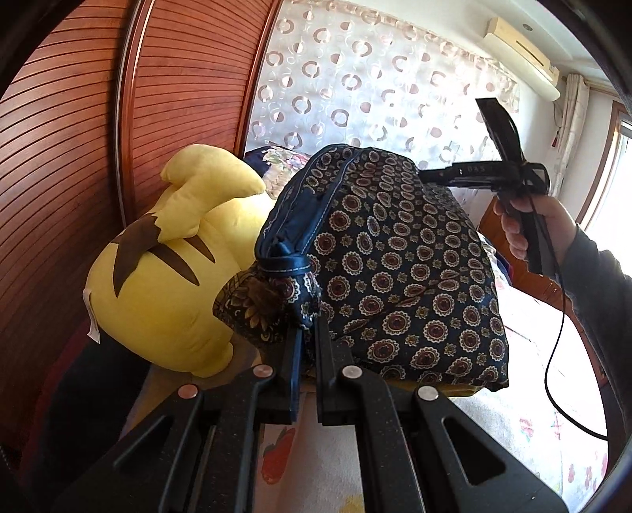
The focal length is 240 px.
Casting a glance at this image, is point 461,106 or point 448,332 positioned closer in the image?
point 448,332

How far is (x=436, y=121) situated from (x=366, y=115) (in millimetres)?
572

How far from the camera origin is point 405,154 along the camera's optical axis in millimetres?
1722

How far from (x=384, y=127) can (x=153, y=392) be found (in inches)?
79.71

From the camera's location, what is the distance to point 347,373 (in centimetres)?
7.8

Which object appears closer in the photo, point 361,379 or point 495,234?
point 361,379

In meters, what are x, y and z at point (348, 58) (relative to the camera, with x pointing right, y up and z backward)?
(0.290, 1.538, -1.299)

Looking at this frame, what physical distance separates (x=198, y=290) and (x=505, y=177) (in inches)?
16.41

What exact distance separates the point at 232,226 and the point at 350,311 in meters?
0.253

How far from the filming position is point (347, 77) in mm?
1409

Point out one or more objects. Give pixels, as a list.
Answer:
- patterned garment [395,257]

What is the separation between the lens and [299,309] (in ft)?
0.370

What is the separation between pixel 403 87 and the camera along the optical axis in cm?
137.2

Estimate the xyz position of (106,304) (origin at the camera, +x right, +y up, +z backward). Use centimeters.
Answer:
(-25.7, -4.9, -22.5)

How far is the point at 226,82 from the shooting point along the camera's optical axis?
643 millimetres

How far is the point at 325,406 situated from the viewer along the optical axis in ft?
0.225

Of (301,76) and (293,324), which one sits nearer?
(293,324)

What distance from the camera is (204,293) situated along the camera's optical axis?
306 mm
